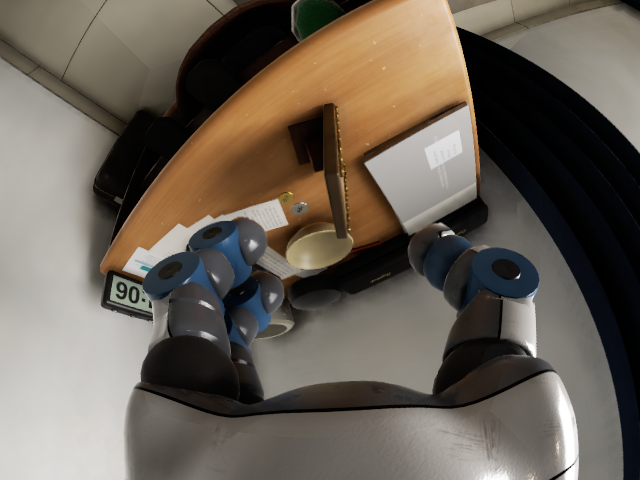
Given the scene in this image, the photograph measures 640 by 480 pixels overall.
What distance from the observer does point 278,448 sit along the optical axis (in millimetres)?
25

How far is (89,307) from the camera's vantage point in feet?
1.123

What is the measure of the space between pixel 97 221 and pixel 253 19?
0.559m

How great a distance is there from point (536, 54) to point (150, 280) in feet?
3.404

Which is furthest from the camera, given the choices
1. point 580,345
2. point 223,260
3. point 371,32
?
point 580,345

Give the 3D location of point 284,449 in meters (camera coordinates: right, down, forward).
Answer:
(-0.005, 0.027, 0.025)

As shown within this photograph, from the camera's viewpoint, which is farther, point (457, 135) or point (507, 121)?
point (507, 121)

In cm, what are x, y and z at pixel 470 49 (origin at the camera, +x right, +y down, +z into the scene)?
(38.0, -48.1, 42.7)

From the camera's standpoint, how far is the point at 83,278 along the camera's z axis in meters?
0.354

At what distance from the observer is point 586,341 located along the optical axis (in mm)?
232

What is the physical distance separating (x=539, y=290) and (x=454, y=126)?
333mm

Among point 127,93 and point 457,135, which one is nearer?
point 457,135

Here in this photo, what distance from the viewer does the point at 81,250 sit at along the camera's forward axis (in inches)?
14.59

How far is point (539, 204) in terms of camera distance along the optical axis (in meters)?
0.274

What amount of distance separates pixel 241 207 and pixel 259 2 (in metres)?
0.320

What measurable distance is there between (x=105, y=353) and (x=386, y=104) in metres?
0.610

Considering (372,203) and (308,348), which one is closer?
(372,203)

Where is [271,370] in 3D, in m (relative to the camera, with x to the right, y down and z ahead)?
(-0.121, 0.325, 0.563)

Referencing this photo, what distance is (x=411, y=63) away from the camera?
0.601 feet

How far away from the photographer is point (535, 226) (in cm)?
35.9

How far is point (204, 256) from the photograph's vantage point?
0.267 ft

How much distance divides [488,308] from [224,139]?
0.771ft

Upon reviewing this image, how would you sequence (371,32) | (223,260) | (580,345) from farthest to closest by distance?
(580,345) → (371,32) → (223,260)
